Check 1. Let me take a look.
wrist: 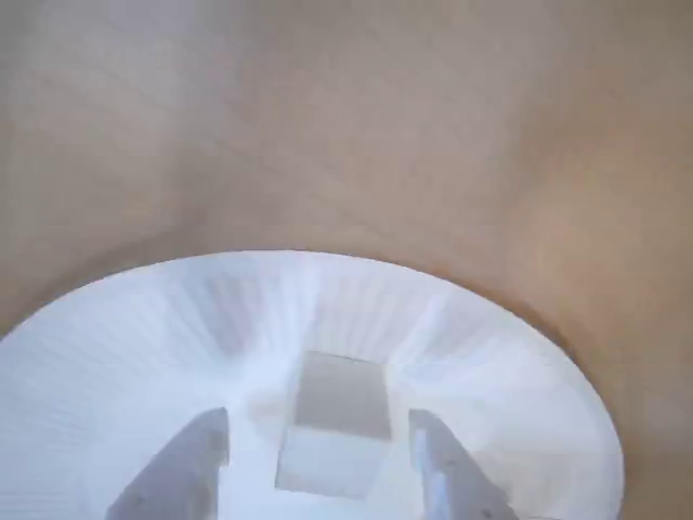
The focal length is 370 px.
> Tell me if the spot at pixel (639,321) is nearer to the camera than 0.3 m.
Yes.
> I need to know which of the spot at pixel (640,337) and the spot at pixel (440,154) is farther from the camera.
spot at pixel (640,337)
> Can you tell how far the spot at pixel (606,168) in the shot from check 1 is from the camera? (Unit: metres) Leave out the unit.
0.098
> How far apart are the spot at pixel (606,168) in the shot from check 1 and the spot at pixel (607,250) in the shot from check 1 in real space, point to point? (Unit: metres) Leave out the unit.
0.024
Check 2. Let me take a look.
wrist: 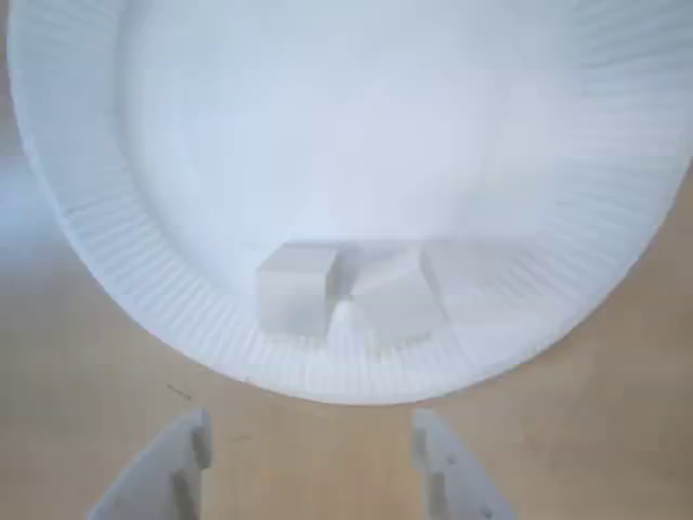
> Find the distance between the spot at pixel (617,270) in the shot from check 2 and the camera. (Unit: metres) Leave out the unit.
0.109
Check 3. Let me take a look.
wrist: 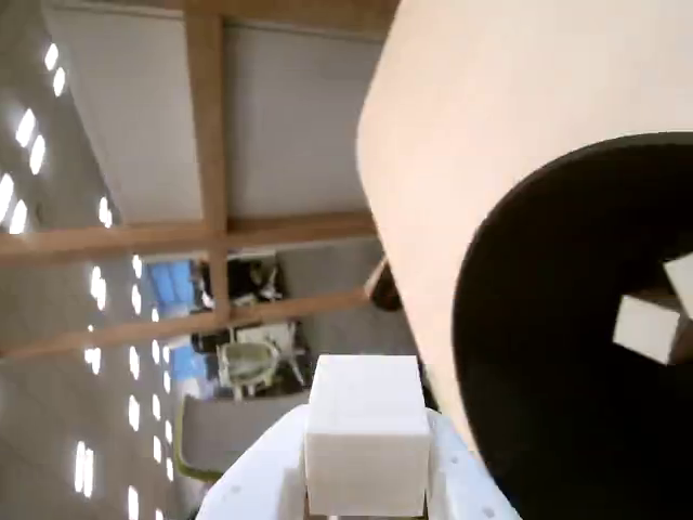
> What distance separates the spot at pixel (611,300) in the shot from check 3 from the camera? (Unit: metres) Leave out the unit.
0.173
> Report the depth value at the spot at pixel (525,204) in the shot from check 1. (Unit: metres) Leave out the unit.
0.101
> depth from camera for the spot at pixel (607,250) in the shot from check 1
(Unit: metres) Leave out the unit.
0.108
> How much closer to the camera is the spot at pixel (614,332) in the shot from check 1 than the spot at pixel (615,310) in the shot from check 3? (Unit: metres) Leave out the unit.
0.056
